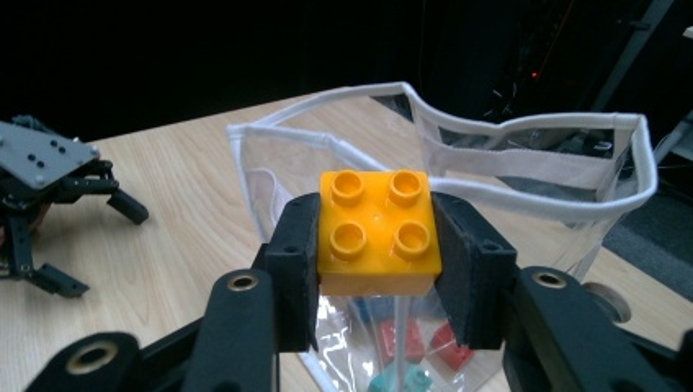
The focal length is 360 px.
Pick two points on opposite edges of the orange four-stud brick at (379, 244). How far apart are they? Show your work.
Physical size ≈ 3.8 cm
Opposite edges: (379, 172), (379, 294)
Apparent size = 294 − 172 = 122 px
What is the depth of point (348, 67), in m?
1.675
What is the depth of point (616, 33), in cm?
131.6
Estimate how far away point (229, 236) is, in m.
0.386
